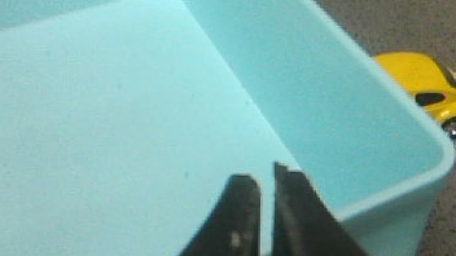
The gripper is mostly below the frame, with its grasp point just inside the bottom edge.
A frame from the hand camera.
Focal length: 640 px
Q: Is the car beyond where the jaws end up after a 0.3 m advance along their pointing direction? Format: JSON
A: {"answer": false}
Q: What is the remaining forward travel for the fingers to reach the box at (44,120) in metres? Format: JSON
A: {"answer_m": 0.247}
Q: Side of the box with respect to the end effector: left or right? Format: JSON
A: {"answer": "left"}
Q: For the next grasp on the car, shift left or shift right? Format: JSON
A: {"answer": "right"}
